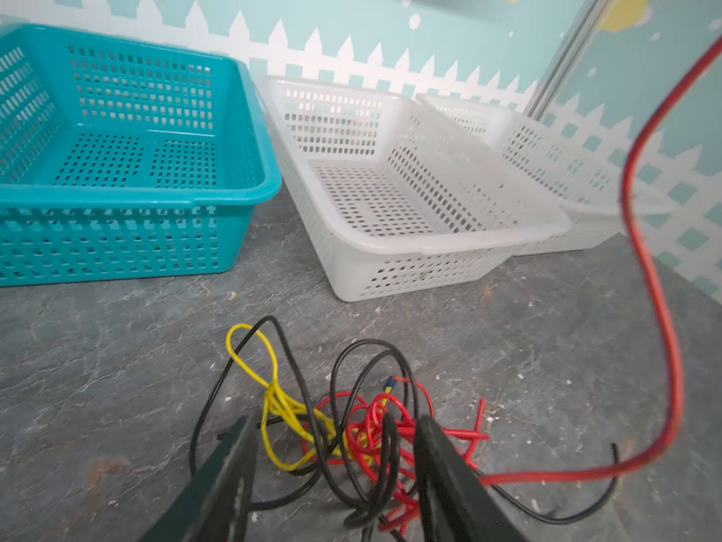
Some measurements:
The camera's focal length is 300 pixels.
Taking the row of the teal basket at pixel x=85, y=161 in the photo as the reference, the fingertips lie below it.
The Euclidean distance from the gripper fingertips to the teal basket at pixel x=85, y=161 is 44 centimeters.
